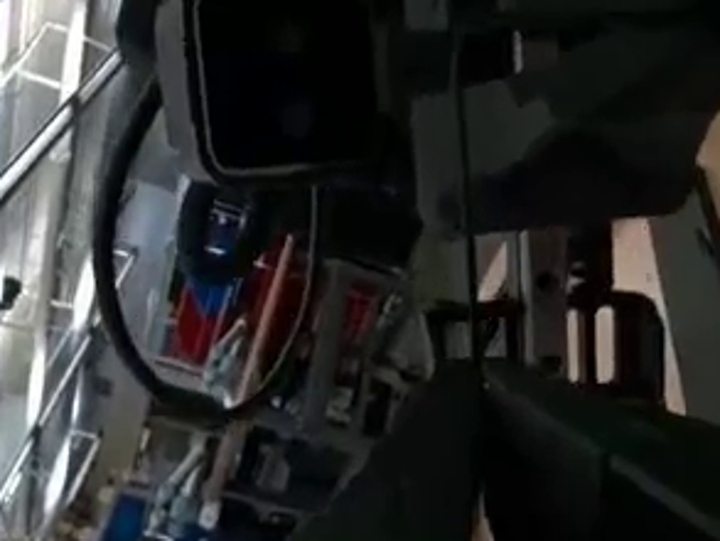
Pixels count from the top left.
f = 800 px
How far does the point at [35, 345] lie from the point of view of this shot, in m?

5.052 m.

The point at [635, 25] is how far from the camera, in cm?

13.3 cm.

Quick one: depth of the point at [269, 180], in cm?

19.0 cm.

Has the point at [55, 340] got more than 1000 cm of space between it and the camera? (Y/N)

N.

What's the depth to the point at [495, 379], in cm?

9.7 cm.

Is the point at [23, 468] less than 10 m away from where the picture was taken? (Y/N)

Y.

